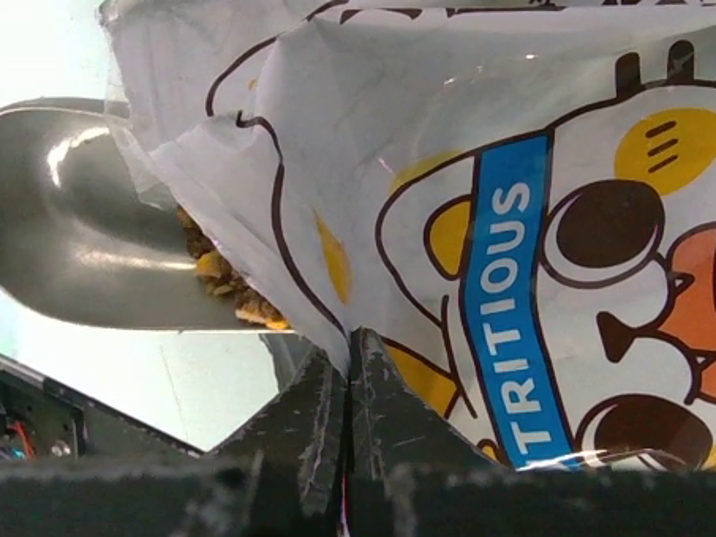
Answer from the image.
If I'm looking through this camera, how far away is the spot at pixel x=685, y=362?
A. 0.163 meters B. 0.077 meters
A
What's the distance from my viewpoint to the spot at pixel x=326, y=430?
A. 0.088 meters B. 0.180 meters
A
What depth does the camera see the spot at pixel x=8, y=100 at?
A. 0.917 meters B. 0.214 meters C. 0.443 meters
C
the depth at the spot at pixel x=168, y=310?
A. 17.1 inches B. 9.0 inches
B
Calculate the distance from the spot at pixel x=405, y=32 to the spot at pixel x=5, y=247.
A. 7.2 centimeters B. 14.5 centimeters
B
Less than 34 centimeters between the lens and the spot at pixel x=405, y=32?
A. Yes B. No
A
